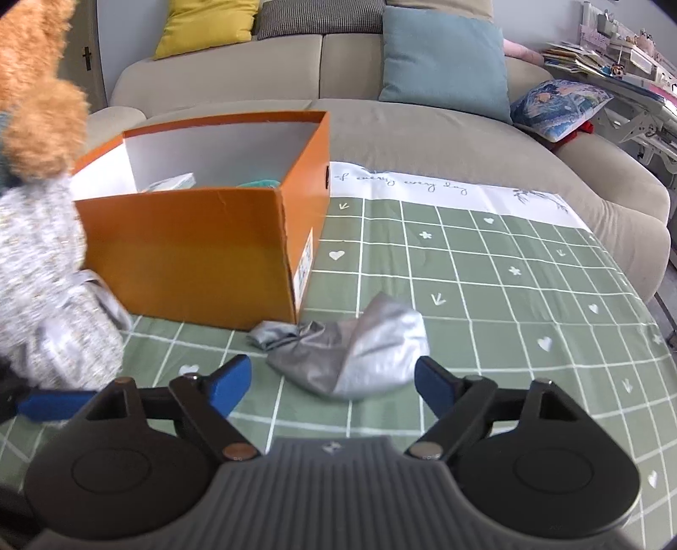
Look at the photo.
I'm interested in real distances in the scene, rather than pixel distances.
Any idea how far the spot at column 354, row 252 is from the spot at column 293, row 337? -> Around 12.3 centimeters.
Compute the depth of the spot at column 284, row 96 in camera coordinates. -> Around 97.1 centimeters.
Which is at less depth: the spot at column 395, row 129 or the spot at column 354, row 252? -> The spot at column 354, row 252.
